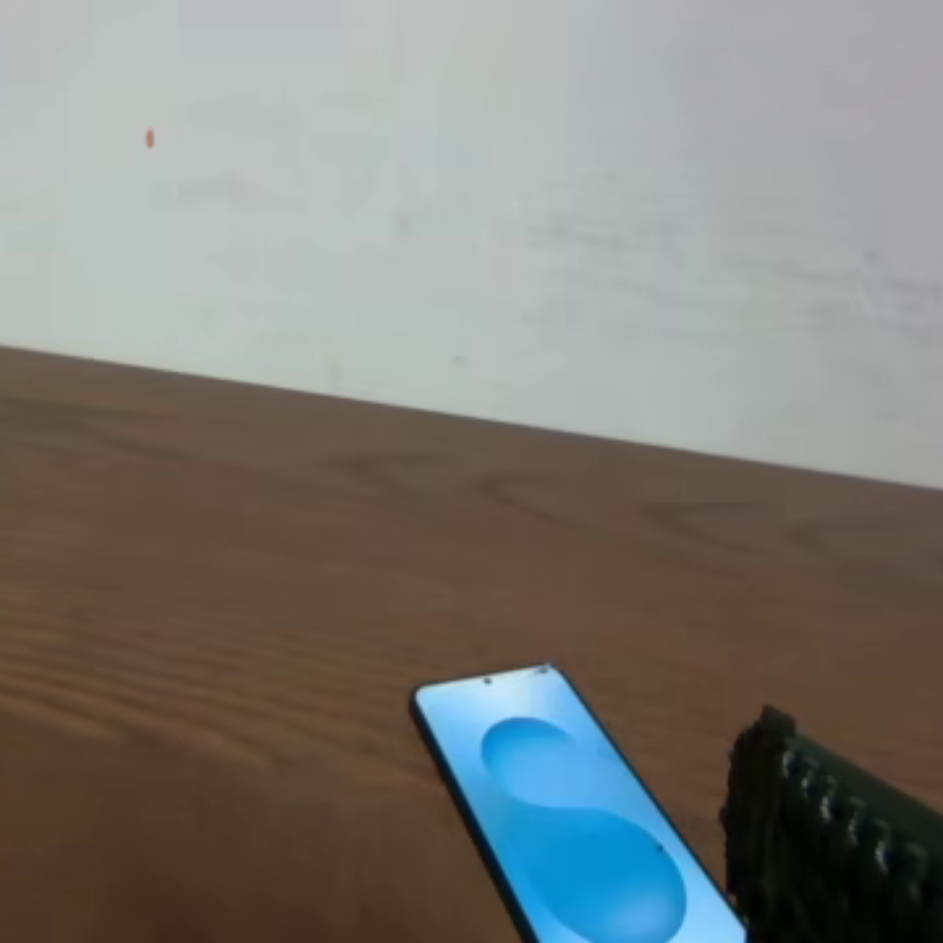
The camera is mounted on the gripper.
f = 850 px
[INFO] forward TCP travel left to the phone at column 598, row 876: 5 in
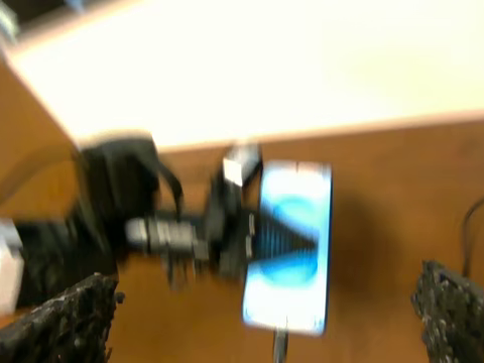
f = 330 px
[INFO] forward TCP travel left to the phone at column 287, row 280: 6 in
